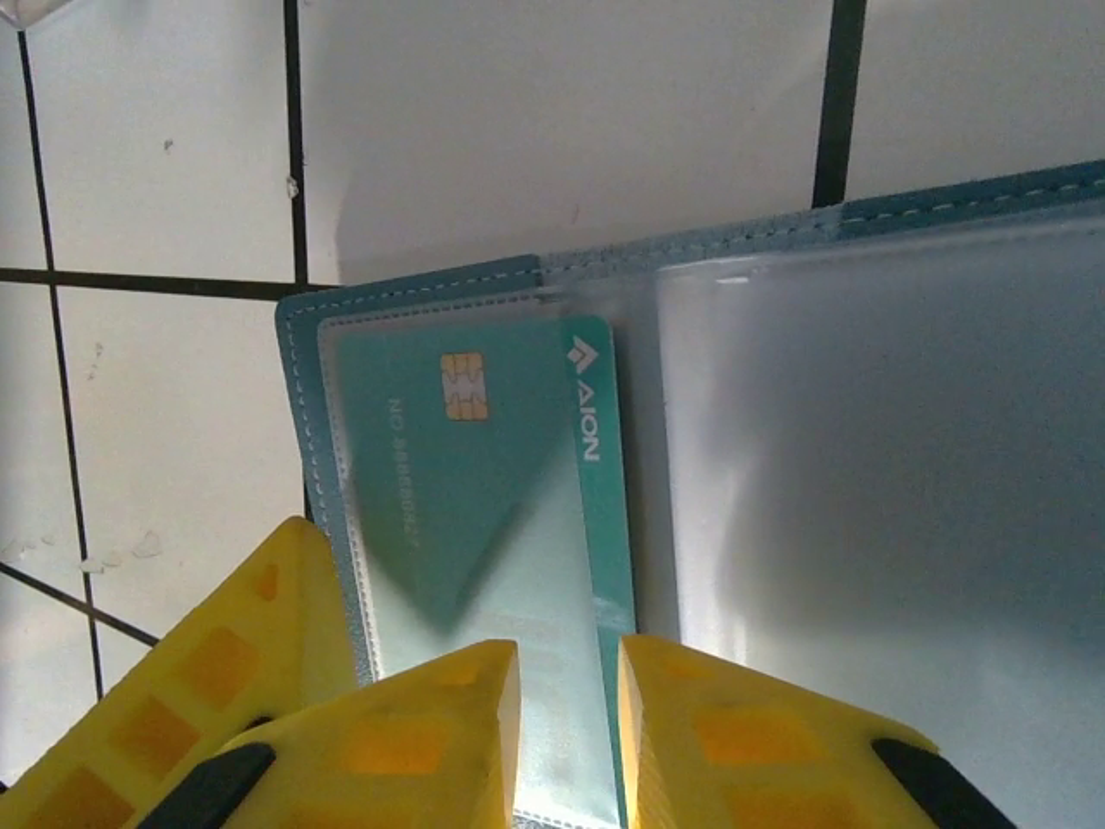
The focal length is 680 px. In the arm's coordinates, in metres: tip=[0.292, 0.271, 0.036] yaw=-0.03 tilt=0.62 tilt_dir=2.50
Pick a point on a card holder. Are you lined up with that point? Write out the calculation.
Card holder: at (865, 486)
Going straight down, the gripper lands at: (614, 632)
Error right in the picture ≈ 0.035 m
Error up in the picture ≈ 0.027 m
Picture right, in the arm's axes = (cos(yaw), sin(yaw)) = (cos(-0.03), sin(-0.03)) = (1.000, -0.030)
Picture up, in the arm's axes = (-sin(yaw), cos(yaw)) = (0.030, 1.000)
Move = error right × picture right + error up × picture up = 0.035 × (1.000, -0.030) + 0.027 × (0.030, 1.000) = (0.036, 0.026) m
New position = tip + move = (0.292, 0.271) + (0.036, 0.026) = (0.328, 0.297) m
Distance to move = √(0.036² + 0.026²) = 0.044 m
Lined up (within 0.02 m)? 0.044 ≥ 0.02, so no
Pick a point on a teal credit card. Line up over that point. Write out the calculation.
Teal credit card: at (460, 503)
Going straight down, the gripper lands at: (614, 632)
Error right in the picture ≈ -0.028 m
Error up in the picture ≈ 0.018 m
Picture right, in the arm's axes = (cos(yaw), sin(yaw)) = (cos(-0.03), sin(-0.03)) = (1.000, -0.030)
Picture up, in the arm's axes = (-sin(yaw), cos(yaw)) = (0.030, 1.000)
Move = error right × picture right + error up × picture up = -0.028 × (1.000, -0.030) + 0.018 × (0.030, 1.000) = (-0.027, 0.019) m
New position = tip + move = (0.292, 0.271) + (-0.027, 0.019) = (0.265, 0.290) m
Distance to move = √((-0.027)² + 0.019²) = 0.033 m
Lined up already (within 0.02 m)? 0.033 ≥ 0.02, so no
